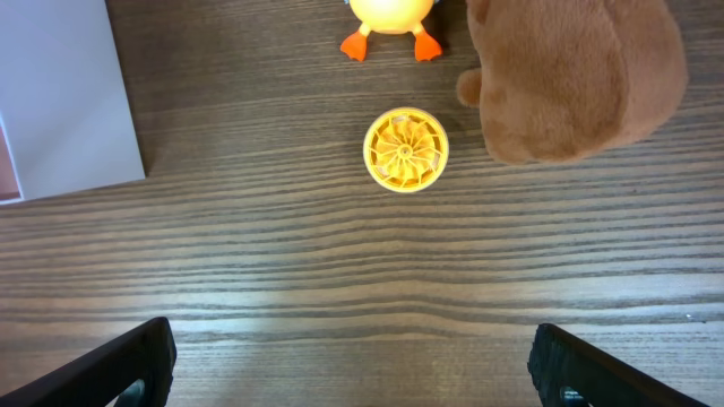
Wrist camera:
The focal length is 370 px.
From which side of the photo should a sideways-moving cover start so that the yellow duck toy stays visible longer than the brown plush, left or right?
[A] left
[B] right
[B] right
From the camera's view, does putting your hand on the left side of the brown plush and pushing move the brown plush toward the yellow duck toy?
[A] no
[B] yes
[A] no
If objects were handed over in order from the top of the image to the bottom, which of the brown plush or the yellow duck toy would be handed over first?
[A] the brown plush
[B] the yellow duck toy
[B] the yellow duck toy
